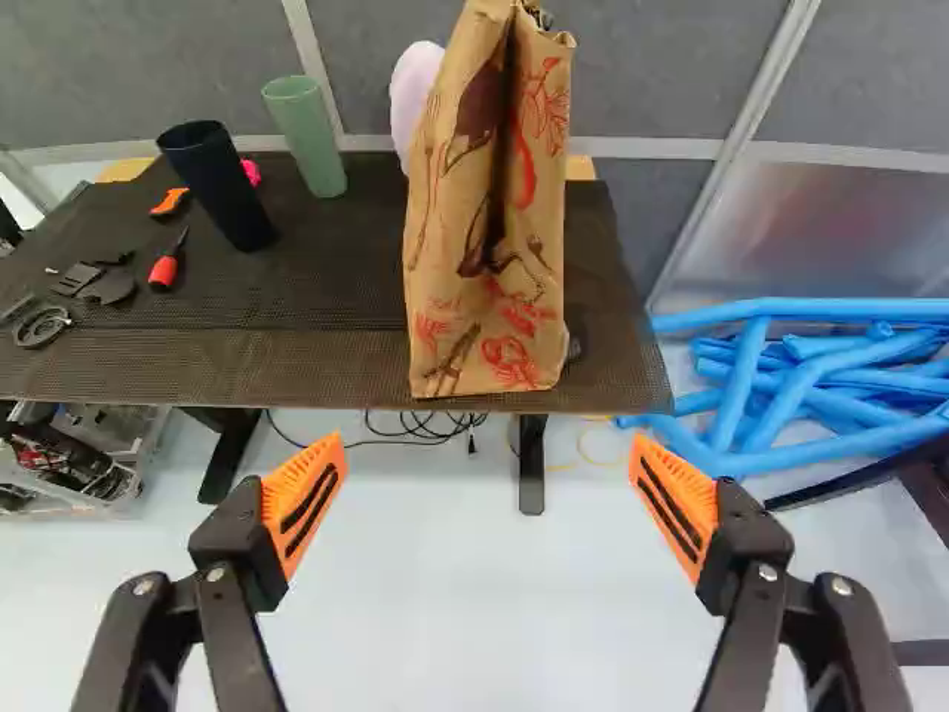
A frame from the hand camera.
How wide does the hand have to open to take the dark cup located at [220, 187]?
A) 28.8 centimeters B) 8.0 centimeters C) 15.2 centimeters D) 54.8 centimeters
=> B
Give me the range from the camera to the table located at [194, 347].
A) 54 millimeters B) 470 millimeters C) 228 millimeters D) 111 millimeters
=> B
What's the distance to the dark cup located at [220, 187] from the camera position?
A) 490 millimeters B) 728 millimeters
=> A
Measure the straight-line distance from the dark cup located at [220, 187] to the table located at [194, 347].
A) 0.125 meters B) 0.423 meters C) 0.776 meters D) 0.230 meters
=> D
